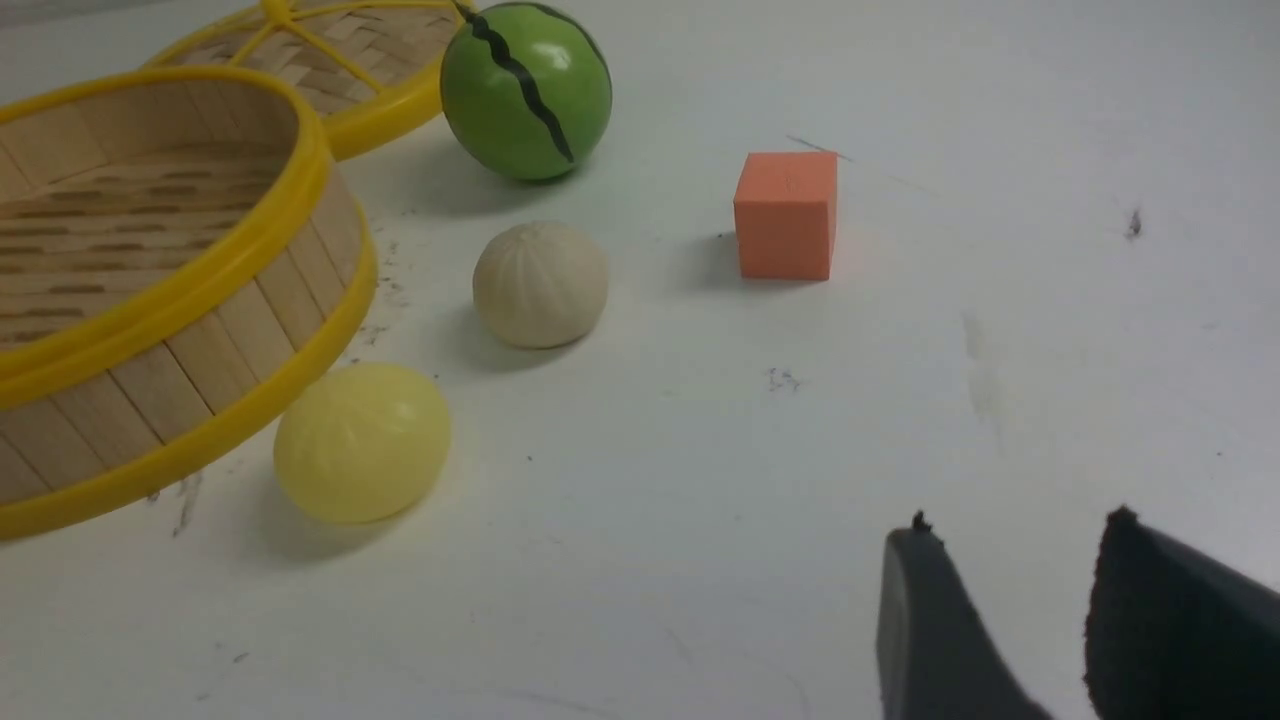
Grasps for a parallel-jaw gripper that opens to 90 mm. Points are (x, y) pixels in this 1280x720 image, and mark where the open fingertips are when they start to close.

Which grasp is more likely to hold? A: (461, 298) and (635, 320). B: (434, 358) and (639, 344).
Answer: A

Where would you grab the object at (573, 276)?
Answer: [[452, 312], [646, 301]]

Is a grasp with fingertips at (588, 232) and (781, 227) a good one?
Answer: No

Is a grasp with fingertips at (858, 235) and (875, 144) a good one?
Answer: No

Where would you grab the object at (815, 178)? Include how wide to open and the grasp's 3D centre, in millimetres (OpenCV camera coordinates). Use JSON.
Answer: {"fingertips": [[718, 236], [867, 238]], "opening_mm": 58, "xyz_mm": [52, -55, 357]}

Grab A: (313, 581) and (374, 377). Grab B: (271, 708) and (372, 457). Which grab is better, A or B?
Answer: A

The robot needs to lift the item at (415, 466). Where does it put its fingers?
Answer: [[264, 527], [482, 407]]

